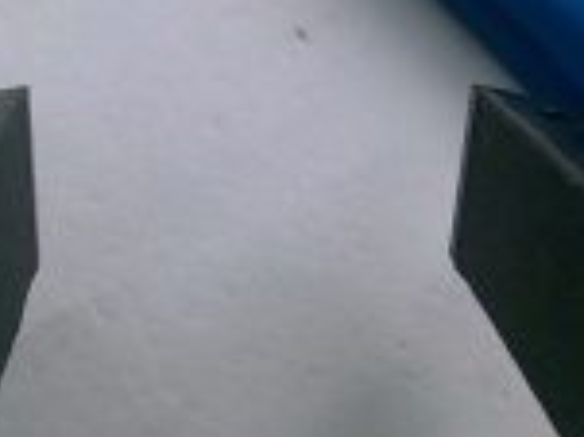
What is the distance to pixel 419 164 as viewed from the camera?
0.462ft

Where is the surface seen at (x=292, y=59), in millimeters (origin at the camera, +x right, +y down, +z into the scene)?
(0, -27, 144)

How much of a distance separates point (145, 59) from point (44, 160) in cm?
2.6

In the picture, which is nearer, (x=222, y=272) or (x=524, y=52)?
(x=222, y=272)

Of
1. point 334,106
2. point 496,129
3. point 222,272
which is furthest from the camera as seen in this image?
point 334,106

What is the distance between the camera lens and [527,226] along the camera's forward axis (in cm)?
9.0

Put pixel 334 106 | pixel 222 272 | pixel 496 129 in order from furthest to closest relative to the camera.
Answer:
pixel 334 106, pixel 222 272, pixel 496 129

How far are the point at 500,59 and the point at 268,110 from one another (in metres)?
0.048

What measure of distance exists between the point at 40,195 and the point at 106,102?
20 mm

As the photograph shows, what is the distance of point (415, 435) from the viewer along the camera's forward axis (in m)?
0.118

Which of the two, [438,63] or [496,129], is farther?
[438,63]

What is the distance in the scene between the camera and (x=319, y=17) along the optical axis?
151 mm

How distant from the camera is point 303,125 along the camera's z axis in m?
0.138

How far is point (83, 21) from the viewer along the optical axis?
0.135 metres

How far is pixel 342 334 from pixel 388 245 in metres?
0.017

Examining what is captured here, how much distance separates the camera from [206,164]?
0.422 feet

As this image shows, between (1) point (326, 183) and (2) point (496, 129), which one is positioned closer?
(2) point (496, 129)

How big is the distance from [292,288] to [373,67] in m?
0.047

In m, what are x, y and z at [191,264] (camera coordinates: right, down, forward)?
(-0.015, 0.006, 0.120)

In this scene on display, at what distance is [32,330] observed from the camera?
108 millimetres

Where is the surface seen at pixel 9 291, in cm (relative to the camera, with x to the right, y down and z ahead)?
(-2.9, 0.7, 8.3)

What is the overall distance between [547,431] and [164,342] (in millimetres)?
54

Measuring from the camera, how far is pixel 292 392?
0.379 ft
